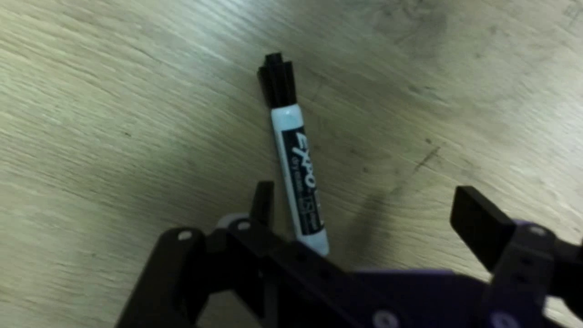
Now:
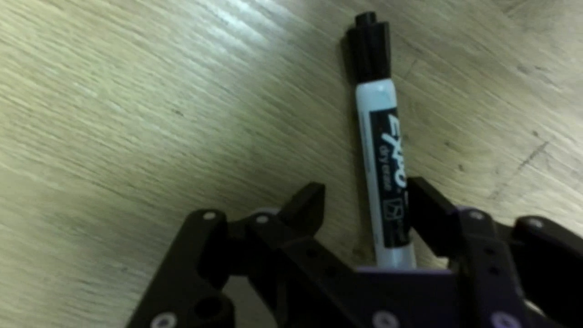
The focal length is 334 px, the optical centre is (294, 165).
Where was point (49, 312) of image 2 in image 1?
[37, 288]
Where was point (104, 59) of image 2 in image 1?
[64, 95]
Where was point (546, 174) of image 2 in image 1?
[438, 173]
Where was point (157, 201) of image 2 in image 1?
[115, 202]
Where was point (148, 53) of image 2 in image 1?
[99, 89]
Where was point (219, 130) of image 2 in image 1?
[161, 146]
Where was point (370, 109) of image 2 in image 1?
[282, 129]
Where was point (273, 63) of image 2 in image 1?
[201, 92]
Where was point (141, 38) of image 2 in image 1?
[93, 77]
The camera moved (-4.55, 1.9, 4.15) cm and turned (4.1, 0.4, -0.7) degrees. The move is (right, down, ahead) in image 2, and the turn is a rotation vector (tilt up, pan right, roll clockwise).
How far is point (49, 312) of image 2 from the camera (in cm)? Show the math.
In image 1: (37, 288)
Lens distortion: small
Without the rotation = (37, 288) rotated by (-4.1, -0.4, 0.7) degrees = (24, 313)
Parallax in x = 24 - 49 = -25 px
Pixels from centre = 24 - 294 = -270 px
Depth = (focal length * move right - pixels from centre * move ahead) / parallax = (334 * (-4.55) - (-270) * 4.15) / (-25) = (-1519.7 - (-1120.5)) / (-25) = -399.2 / (-25) = 16.0 cm
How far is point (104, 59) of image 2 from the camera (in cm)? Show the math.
In image 1: (64, 95)
Lens distortion: small
Without the rotation = (64, 95) rotated by (-4.1, -0.4, 0.7) degrees = (64, 117)
Parallax in y = 117 - 59 = 58 px
Pixels from centre = 117 - 165 = -48 px
Depth = (focal length * move down - pixels from centre * move ahead) / parallax = (334 * 1.9 - (-48) * 4.15) / 58 = (634.6 - (-199.2)) / 58 = 833.8 / 58 = 14.4 cm
